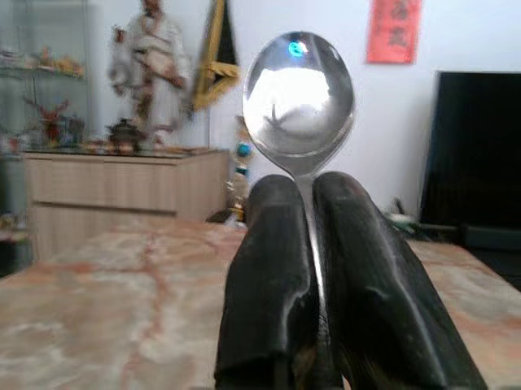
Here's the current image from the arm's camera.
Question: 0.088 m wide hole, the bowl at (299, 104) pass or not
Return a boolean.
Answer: true

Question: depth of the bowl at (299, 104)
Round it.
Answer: approximately 12 cm

